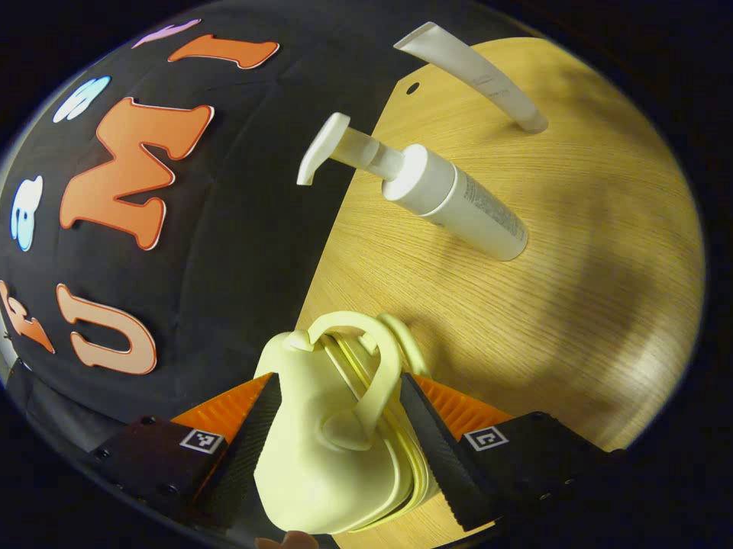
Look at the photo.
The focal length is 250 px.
Operator: Figure out whether the spot at pixel (307, 249) or the spot at pixel (146, 195) is nearer the camera.
A: the spot at pixel (146, 195)
B: the spot at pixel (307, 249)
Robot: A
Operator: How far does the camera sit from the spot at pixel (263, 169)?
A: 309 mm
B: 688 mm
C: 461 mm
D: 207 mm
Robot: C
Operator: Taking depth into account, what's the distance between the spot at pixel (301, 105) and the spot at pixel (147, 305)?
A: 1290 mm
B: 651 mm
C: 462 mm
D: 917 mm
Robot: B
